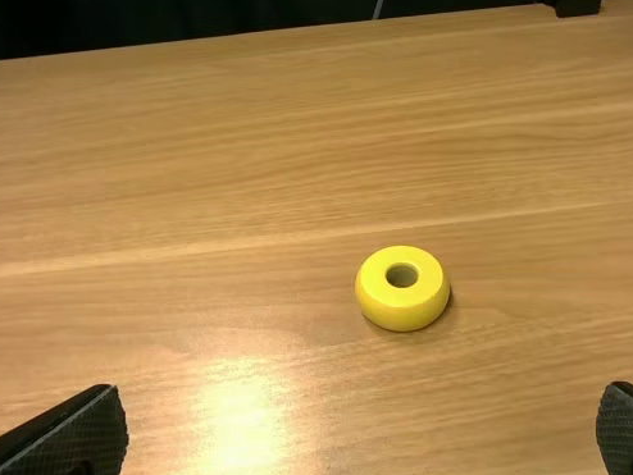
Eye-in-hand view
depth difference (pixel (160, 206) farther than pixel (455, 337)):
110 millimeters
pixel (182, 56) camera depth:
548 millimeters
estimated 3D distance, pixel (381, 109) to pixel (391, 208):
130 millimeters
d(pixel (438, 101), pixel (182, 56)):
290 millimeters
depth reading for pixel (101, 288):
302 millimeters
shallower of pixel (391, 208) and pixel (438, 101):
pixel (391, 208)
